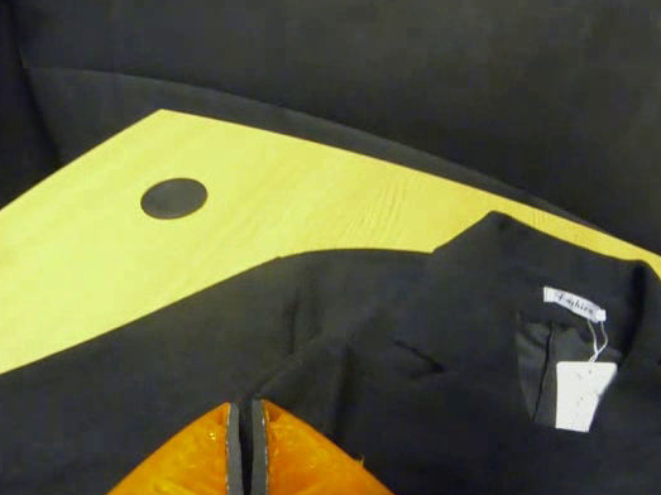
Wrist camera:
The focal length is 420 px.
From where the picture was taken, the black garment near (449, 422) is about 168 millimeters away.
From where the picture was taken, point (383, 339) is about 201 millimeters away.
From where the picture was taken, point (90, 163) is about 283 millimeters away.
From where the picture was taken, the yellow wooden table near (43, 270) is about 202 millimeters away.
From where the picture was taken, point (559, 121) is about 340 millimeters away.
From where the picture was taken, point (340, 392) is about 174 millimeters away.
